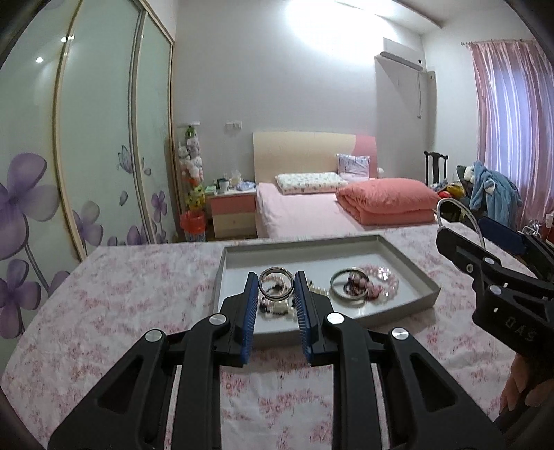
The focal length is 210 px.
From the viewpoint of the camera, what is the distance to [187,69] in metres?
1.741

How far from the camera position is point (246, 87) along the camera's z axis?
6.403 ft

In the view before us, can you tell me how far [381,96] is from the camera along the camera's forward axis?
2.161 m

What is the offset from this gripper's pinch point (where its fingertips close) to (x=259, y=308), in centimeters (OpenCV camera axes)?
(-2.3, 8.2, 15.3)

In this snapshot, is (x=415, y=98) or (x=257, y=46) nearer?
(x=257, y=46)

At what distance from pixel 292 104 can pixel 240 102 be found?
0.572 m

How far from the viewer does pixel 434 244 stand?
44.2 cm

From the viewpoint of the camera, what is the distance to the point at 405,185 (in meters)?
1.332

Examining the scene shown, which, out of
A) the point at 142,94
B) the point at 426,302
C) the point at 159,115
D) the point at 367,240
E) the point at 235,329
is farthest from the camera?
the point at 159,115

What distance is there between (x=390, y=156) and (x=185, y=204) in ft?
8.634

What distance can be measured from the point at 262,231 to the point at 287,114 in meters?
1.385

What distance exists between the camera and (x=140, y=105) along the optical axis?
1.212 m

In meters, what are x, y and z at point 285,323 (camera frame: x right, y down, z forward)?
(0.012, 0.131, 0.263)

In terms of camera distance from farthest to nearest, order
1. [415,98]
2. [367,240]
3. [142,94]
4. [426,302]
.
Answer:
1. [415,98]
2. [142,94]
3. [367,240]
4. [426,302]

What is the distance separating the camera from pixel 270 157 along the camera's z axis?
220.6cm

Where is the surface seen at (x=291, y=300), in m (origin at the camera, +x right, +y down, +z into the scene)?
(0.021, 0.111, 0.300)

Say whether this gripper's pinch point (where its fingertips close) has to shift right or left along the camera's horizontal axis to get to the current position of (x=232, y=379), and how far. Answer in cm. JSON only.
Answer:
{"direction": "left", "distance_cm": 4.7}

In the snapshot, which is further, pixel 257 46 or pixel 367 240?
pixel 257 46

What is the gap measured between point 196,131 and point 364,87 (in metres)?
2.081

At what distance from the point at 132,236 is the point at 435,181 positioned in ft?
10.676

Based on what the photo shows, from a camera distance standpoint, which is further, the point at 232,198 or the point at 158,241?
the point at 232,198

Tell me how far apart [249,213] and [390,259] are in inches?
70.37

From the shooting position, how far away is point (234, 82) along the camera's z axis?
191.0cm

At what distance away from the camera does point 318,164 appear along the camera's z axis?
2.298 m

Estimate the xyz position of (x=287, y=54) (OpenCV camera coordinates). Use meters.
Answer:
(0.130, -1.926, 1.853)

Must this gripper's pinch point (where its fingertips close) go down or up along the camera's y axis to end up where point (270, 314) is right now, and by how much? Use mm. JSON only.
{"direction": "down", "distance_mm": 90}

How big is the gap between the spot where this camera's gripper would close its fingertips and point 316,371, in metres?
0.148
